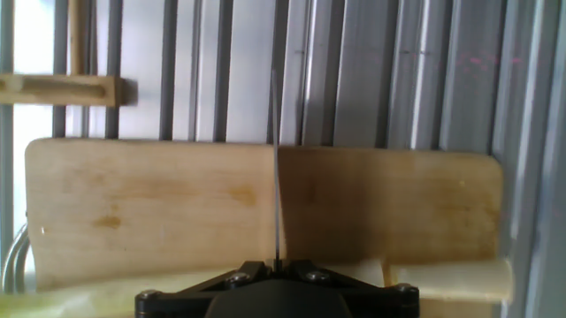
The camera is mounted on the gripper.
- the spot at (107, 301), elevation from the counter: 3.3 cm
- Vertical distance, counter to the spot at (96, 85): 1.6 cm
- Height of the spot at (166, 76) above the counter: 0.0 cm
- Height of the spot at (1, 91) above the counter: 2.6 cm
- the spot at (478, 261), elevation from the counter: 1.7 cm
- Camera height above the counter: 28.6 cm
